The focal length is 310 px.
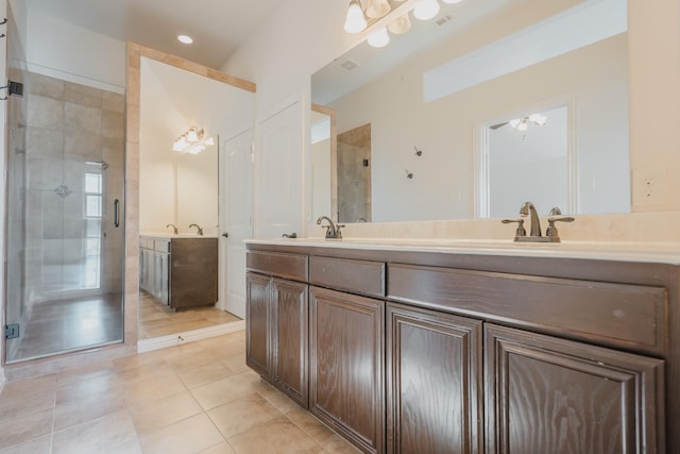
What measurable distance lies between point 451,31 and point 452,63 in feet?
0.53

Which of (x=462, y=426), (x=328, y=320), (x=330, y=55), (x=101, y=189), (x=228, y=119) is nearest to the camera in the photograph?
(x=462, y=426)

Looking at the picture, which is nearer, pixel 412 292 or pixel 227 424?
pixel 412 292

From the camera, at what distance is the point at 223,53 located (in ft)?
11.7

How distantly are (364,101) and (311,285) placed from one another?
1259 mm

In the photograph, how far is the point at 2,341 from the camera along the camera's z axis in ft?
6.54

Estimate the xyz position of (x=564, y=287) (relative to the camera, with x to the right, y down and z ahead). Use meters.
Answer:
(0.53, 0.14, 0.73)

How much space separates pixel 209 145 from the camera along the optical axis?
3.43 meters

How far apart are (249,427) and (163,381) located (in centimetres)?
86

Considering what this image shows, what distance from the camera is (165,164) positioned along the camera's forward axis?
3.02m

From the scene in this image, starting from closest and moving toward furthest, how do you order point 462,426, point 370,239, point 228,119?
1. point 462,426
2. point 370,239
3. point 228,119

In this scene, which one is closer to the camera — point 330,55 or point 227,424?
point 227,424

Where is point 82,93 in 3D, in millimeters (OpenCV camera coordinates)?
(-2322, -1207, 2777)

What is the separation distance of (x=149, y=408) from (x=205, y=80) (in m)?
2.79

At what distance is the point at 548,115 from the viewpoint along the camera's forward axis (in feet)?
4.05

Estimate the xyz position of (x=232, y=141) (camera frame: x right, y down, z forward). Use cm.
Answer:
(-118, -93, 337)

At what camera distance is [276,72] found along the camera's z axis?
2.86m

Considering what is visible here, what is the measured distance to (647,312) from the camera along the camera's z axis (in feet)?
2.06

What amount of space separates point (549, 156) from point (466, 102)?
1.54ft

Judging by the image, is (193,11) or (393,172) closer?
(393,172)

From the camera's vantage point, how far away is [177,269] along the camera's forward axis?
10.6ft

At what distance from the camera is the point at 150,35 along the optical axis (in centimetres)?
323

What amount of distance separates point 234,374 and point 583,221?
2.15 metres
